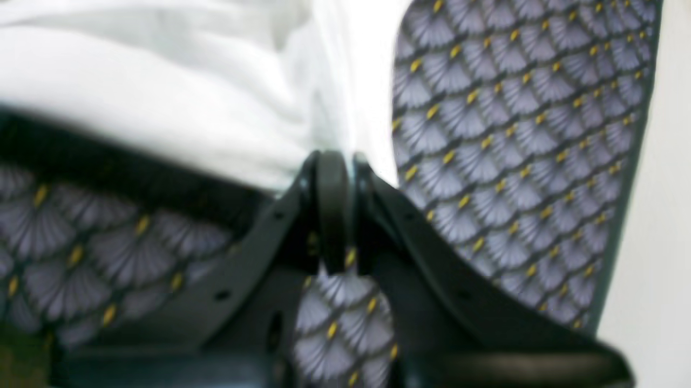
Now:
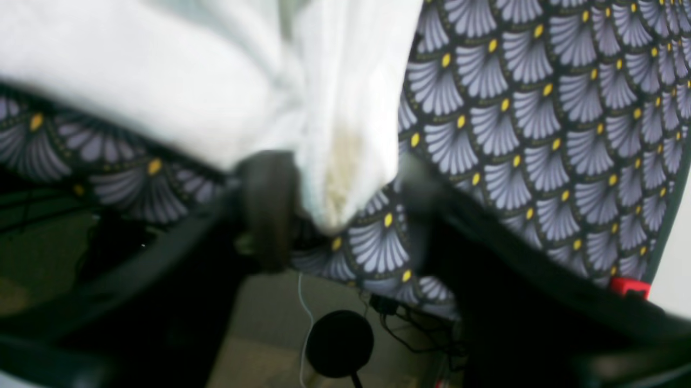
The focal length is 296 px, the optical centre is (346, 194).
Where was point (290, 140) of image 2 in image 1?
hidden
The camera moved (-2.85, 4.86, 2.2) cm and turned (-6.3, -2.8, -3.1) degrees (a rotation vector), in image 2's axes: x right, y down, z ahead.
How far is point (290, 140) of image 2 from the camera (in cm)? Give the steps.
In image 1: hidden, so can't triangulate
Depth ≈ 11.2 cm
